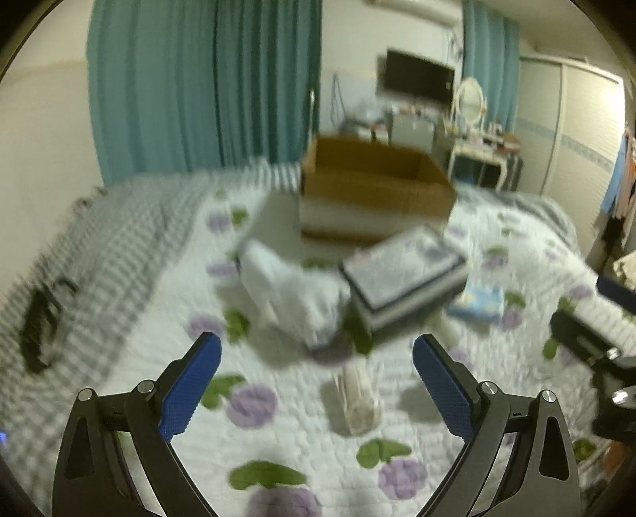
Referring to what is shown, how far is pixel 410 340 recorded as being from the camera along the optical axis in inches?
9.46

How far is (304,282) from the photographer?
0.770 ft

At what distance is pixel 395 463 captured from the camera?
0.147 meters

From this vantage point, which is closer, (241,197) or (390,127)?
(241,197)

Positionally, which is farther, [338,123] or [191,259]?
[338,123]

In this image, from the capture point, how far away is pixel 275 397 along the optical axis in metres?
0.199

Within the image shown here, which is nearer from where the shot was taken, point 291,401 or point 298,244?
point 291,401

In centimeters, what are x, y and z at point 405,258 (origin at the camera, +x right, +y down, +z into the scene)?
(9.0, -0.9, 23.4)

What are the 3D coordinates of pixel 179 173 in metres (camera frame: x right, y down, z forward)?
(-0.821, -0.565, 1.239)

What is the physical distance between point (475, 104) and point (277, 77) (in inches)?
77.24

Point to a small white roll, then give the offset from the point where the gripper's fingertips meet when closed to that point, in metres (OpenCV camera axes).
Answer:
[358,402], offset (0.033, 0.068, 0.034)

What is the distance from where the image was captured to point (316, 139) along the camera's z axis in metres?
0.416

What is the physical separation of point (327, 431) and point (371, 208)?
26.1 centimetres

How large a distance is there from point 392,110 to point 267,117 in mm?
1096

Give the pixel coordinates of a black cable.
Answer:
(44,318)

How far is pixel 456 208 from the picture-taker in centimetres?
48.0

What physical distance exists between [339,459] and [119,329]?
0.899ft

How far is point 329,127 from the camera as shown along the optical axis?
1952 millimetres

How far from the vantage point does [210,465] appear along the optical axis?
13.8 cm
